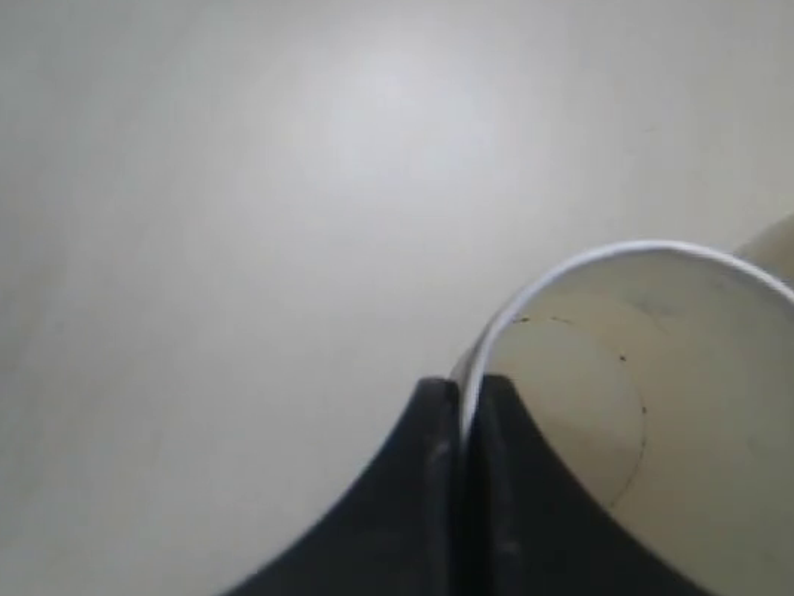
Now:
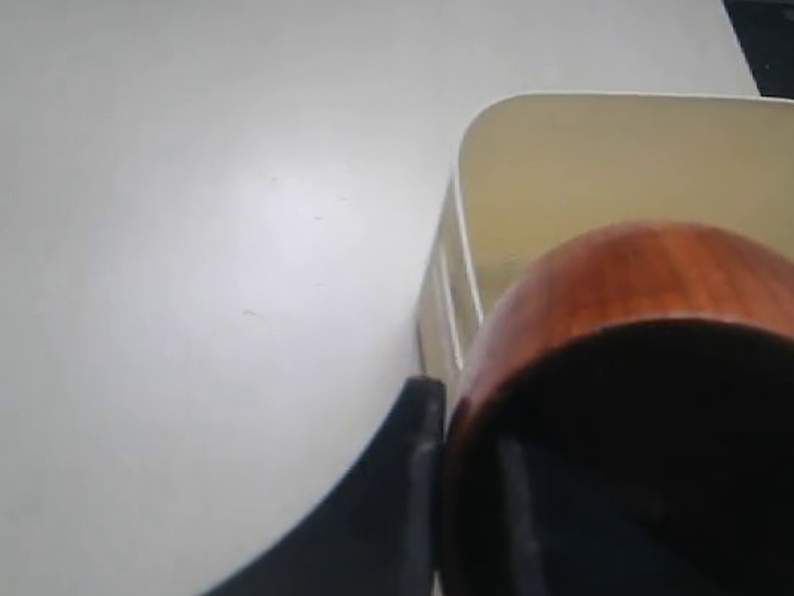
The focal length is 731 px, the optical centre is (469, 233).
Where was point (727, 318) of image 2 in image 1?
moved
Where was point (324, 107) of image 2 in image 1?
[673, 5]
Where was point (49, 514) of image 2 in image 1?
[373, 355]
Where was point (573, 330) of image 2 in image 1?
moved
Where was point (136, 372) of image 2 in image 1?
[467, 231]
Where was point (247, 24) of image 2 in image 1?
out of view
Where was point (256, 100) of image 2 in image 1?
out of view
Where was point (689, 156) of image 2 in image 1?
out of view
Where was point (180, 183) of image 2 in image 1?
[527, 37]
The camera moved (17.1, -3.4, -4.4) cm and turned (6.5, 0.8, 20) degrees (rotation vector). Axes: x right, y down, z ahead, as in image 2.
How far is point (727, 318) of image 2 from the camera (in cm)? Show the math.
Same point in image 1: it moved, so can't triangulate
Depth by eye ~ 9.1 cm
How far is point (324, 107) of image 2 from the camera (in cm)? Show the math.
Same point in image 1: (673, 5)
Lens distortion: small
With the camera's turn undone = (673, 5) rotated by (-6.5, -0.8, -20) degrees = (583, 41)
Parallax in x = 583 - 324 = 259 px
Pixels from centre = 583 - 469 = 114 px
Depth = (focal length * move right - pixels from centre * move ahead) / parallax = (731 * 17.1 - 114 * (-4.4)) / 259 = (12500.1 - (-501.6)) / 259 = 13001.7 / 259 = 50.2 cm
